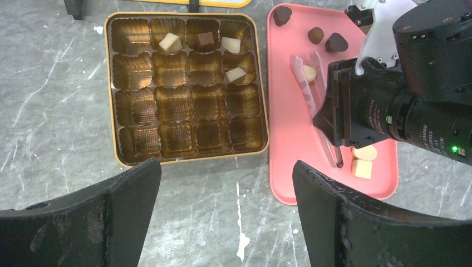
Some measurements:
What distance is the pink tray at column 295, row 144 from the robot's fingertips?
Answer: 0.239 m
